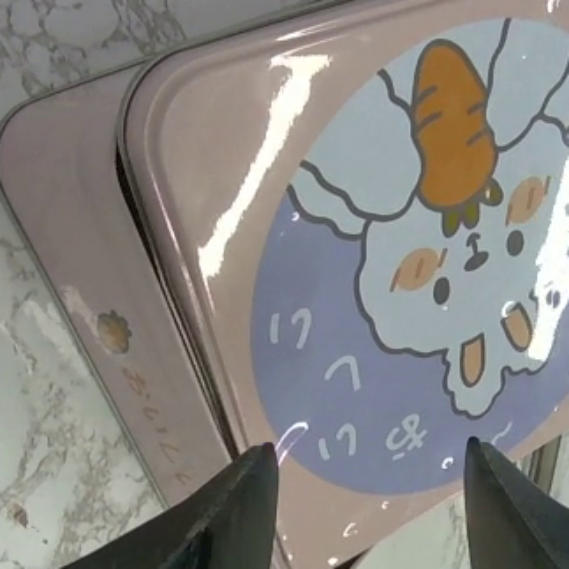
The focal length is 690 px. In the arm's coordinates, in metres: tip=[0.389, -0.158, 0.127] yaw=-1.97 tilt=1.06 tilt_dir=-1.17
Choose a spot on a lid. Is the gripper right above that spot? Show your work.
Lid: pixel (397, 208)
Going straight down, the gripper lands at: (85, 387)
Gap right in the picture ≈ 0.052 m
Gap up in the picture ≈ 0.055 m
Picture right, in the arm's axes = (cos(yaw), sin(yaw)) = (cos(-1.97), sin(-1.97)) = (-0.389, -0.921)
Picture up, in the arm's axes = (-sin(yaw), cos(yaw)) = (0.921, -0.389)
Move = gap right × picture right + gap up × picture up = 0.052 × (-0.389, -0.921) + 0.055 × (0.921, -0.389) = (0.030, -0.069) m
New position = tip + move = (0.389, -0.158) + (0.030, -0.069) = (0.419, -0.227) m
Distance to move = √(0.030² + (-0.069)²) = 0.075 m
Lined up (within 0.02 m)? 0.075 ≥ 0.02, so no
